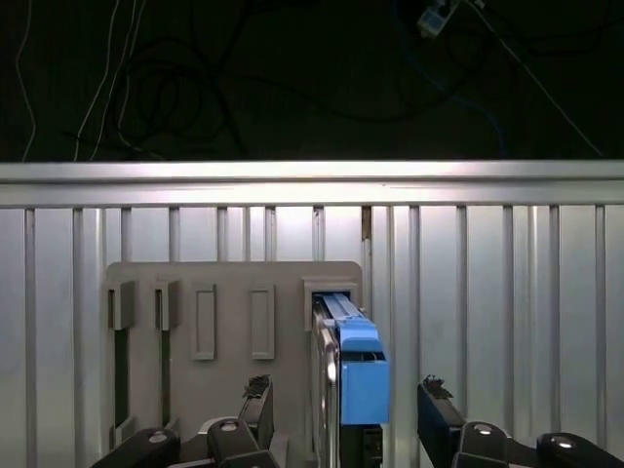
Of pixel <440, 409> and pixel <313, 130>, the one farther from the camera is pixel <313, 130>.
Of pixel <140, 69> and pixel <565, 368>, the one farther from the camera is pixel <140, 69>.
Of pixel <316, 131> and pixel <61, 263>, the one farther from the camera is pixel <316, 131>.
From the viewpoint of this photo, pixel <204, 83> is 112.9 cm away.
